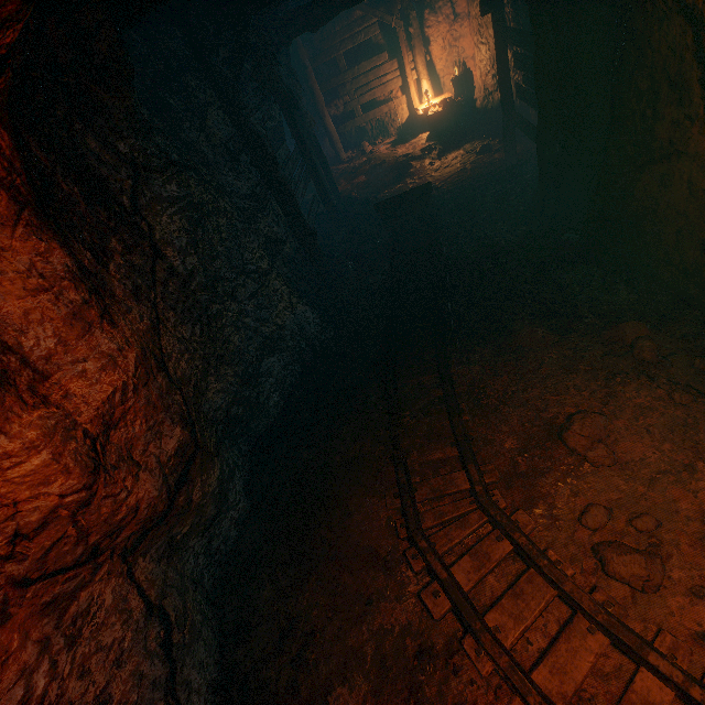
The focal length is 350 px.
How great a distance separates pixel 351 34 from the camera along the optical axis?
11070 millimetres

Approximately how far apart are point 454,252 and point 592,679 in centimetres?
571

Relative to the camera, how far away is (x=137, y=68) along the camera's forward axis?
432 cm

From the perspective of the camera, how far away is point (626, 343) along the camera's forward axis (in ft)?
12.6

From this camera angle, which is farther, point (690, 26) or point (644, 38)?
point (644, 38)

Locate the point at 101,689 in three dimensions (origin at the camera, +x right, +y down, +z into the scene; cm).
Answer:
(-176, 237, 248)

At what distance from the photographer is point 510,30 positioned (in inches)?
238

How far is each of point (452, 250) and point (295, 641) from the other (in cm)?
608

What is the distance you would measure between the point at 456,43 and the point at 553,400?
1271 cm

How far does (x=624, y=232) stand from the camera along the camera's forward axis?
4.26 meters

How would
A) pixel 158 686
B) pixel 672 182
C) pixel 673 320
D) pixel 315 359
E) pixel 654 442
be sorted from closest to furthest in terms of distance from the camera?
pixel 158 686
pixel 654 442
pixel 672 182
pixel 673 320
pixel 315 359

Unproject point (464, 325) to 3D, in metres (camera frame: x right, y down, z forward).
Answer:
(1.64, -0.40, 5.16)

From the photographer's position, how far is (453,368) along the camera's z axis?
4.57 metres

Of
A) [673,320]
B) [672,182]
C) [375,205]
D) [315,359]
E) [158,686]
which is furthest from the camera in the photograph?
[375,205]

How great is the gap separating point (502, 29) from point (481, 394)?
6.68m

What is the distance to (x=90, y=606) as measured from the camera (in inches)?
101

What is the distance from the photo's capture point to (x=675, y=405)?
3316 mm

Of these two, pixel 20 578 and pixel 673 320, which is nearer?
pixel 20 578

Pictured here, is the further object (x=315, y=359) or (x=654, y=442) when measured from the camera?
(x=315, y=359)

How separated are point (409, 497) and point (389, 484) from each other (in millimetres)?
331

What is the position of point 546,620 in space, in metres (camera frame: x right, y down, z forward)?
(1.53, 2.11, 2.77)

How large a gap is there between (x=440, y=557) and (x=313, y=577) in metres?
1.37

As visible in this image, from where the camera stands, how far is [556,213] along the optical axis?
587 cm
